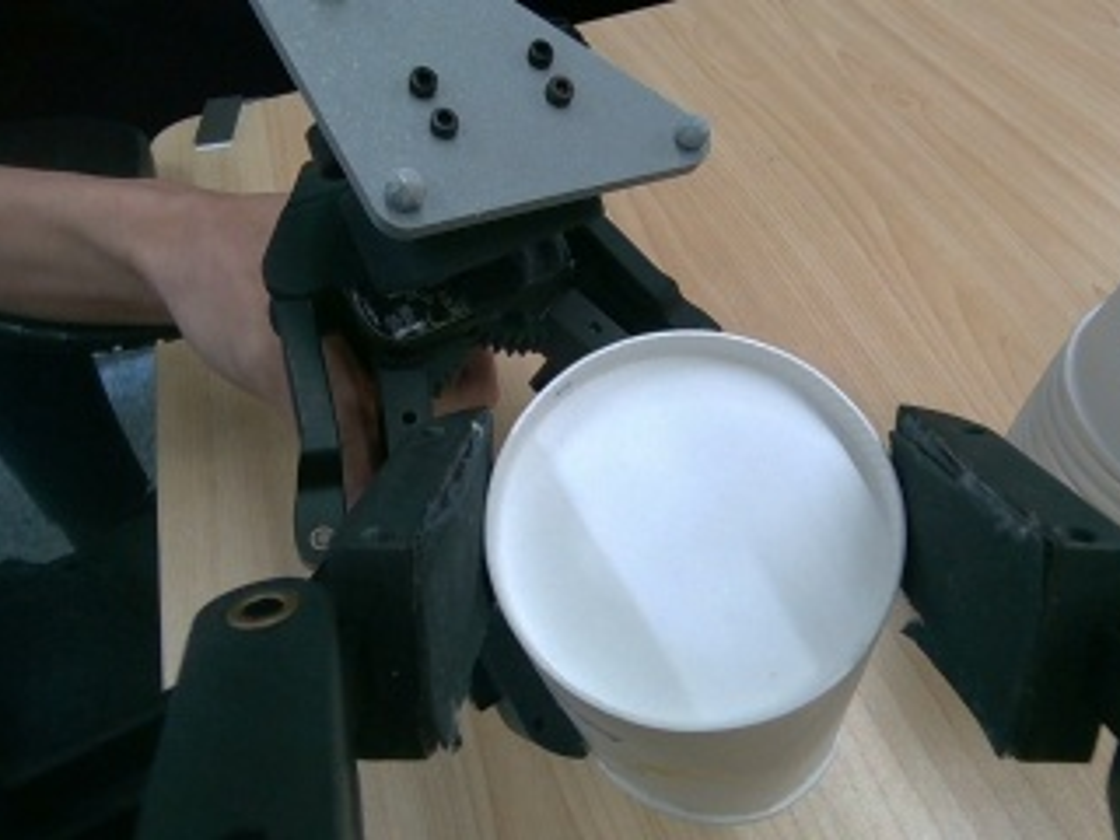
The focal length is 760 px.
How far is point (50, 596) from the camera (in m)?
0.325
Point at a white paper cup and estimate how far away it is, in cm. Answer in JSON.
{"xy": [694, 512], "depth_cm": 9.1}
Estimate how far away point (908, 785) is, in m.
0.215
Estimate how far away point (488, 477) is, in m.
0.095
